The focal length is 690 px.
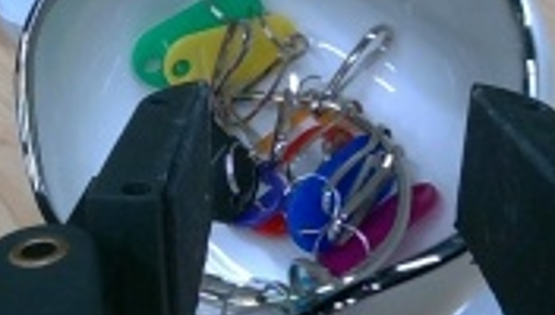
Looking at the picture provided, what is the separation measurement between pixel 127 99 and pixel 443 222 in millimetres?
108

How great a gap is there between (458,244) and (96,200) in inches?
3.19

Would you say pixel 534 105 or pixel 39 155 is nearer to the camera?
pixel 534 105

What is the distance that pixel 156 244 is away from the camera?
7.6 centimetres

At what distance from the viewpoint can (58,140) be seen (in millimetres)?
187

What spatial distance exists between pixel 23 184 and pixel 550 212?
214mm

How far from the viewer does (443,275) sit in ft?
0.45

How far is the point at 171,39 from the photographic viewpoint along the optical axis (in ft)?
0.73

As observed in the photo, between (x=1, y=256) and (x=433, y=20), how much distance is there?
0.565 ft

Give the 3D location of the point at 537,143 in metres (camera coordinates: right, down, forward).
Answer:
(0.033, -0.002, 0.087)

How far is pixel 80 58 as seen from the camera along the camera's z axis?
19.9 centimetres

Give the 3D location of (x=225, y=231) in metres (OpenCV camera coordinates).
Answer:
(-0.016, 0.022, 0.209)

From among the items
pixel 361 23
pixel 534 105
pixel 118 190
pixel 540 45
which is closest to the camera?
pixel 118 190

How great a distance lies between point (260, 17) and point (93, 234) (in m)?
0.16

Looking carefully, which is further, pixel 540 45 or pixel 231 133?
pixel 231 133

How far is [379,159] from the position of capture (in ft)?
0.70

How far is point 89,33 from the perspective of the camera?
0.658 feet

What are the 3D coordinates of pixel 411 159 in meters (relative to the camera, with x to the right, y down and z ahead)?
(0.043, 0.000, 0.222)

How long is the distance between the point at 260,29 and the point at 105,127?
59 mm

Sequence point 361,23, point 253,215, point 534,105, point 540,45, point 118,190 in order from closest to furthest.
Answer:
point 118,190, point 534,105, point 540,45, point 253,215, point 361,23

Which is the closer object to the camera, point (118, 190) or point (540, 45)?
point (118, 190)

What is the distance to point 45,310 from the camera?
6.3 centimetres

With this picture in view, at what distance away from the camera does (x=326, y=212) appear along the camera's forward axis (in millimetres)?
203
